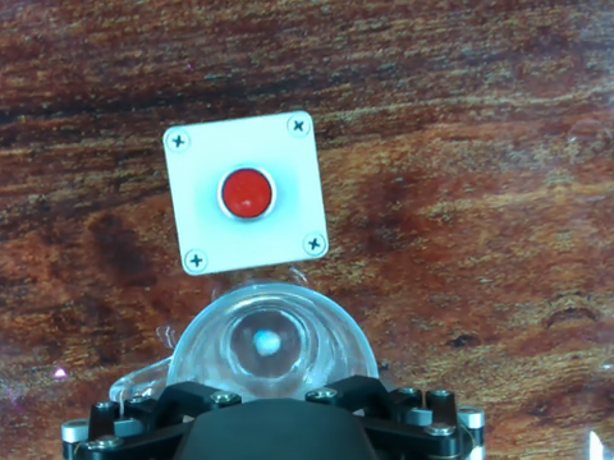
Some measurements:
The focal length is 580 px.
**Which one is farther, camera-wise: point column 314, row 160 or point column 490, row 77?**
point column 490, row 77

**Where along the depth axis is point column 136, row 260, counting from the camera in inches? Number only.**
14.3

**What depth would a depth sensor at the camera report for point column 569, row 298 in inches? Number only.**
15.7

